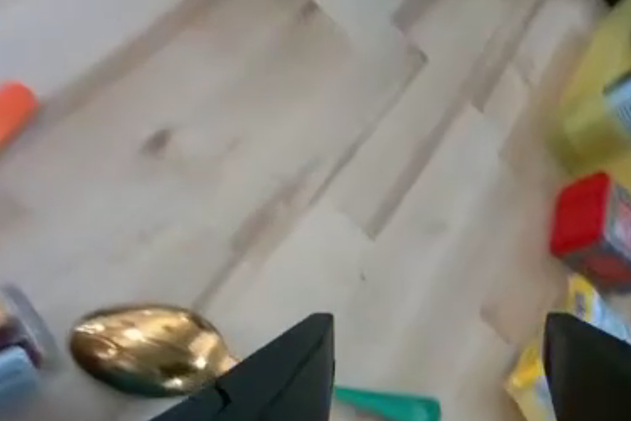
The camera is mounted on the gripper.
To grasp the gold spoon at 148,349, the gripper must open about 0.041 meters.
